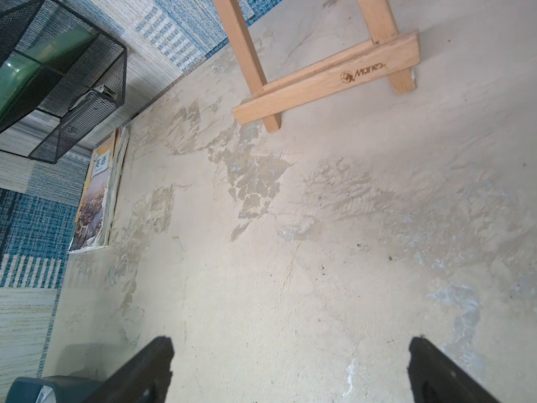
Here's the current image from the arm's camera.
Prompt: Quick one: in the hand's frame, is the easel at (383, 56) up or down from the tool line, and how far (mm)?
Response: Move 104 mm up.

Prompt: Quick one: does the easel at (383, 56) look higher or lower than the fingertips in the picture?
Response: In the picture, the easel at (383, 56) appears higher than the fingertips.

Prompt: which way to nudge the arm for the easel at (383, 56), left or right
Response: Should be right.

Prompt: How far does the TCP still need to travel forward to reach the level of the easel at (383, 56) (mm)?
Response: About 167 mm along the axis.

